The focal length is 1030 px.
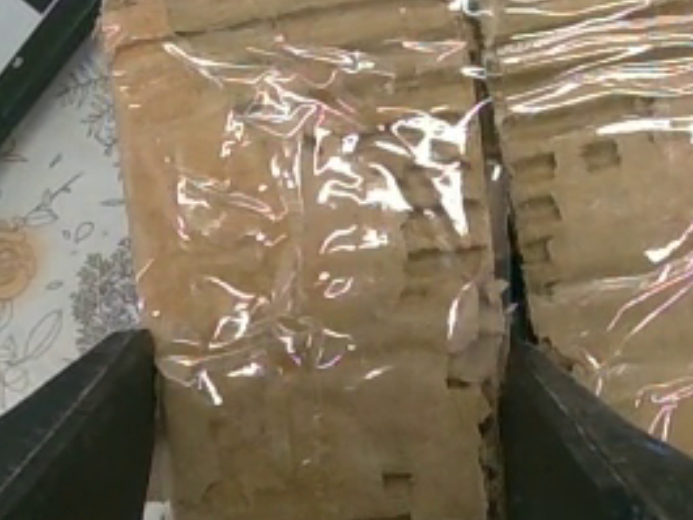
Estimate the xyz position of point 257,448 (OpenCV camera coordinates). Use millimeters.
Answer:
(-12, 26, 142)

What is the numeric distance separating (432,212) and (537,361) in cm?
2.5

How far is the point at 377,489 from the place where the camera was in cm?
14.1

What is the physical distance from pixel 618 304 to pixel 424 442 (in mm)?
33

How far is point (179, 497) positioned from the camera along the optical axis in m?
0.144

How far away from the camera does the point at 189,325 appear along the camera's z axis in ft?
0.475

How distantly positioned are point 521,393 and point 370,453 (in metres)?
0.024

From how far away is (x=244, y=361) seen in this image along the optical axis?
0.143 meters

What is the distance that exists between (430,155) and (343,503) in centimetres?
4.9

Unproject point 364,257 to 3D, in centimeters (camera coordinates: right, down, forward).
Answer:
(0.3, 0.0, 14.2)

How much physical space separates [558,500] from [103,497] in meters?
0.051

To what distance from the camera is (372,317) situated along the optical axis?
0.141 metres

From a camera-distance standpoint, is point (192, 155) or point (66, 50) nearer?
point (192, 155)

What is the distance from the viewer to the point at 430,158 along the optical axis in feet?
0.460

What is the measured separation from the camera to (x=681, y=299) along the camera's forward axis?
14.3cm

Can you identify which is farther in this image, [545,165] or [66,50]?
[66,50]

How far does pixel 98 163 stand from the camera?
0.370 meters

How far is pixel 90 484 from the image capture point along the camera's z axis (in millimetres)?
110

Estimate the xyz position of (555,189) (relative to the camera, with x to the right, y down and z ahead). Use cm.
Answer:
(2.9, -1.0, 14.4)
